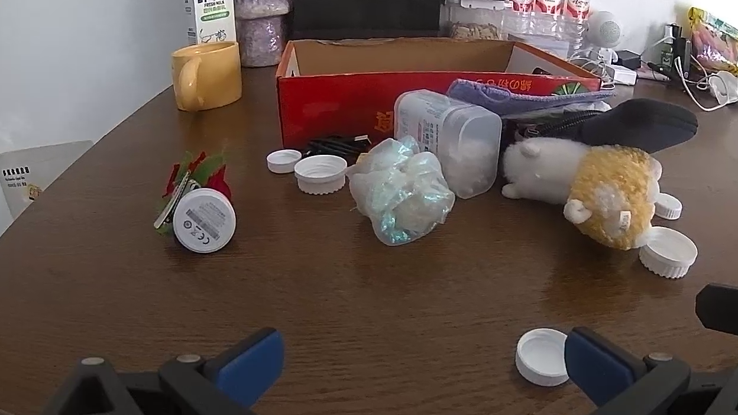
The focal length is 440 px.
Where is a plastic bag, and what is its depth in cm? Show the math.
Location: (399, 189)
Edge pixels: (373, 148), (430, 231)
Size in the image = √((430 - 373)² + (231 - 148)²) = 101 px
Real size ≈ 6.2 cm
Depth = focal length · real size / size in the image = 440 · 6.2 / 101 = 27.0 cm
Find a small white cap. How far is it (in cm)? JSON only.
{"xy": [540, 349], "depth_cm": 19.8}
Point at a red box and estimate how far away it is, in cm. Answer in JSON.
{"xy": [333, 88], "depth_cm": 36.8}
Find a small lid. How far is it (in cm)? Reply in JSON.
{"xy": [669, 208], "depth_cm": 31.7}
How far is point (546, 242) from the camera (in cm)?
28.6
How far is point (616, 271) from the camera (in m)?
0.262
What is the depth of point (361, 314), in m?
0.223
